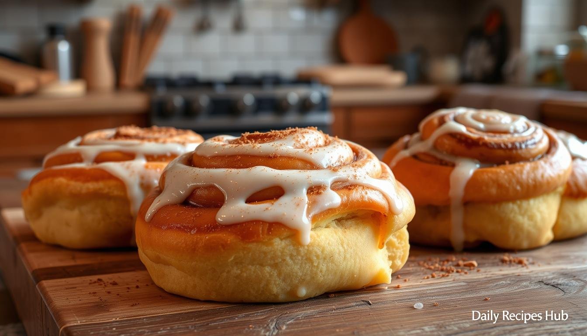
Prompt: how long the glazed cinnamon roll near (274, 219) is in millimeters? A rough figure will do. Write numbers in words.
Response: one hundred millimetres

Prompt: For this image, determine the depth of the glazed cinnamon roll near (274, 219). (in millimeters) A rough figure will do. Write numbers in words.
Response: three hundred thirty-two millimetres

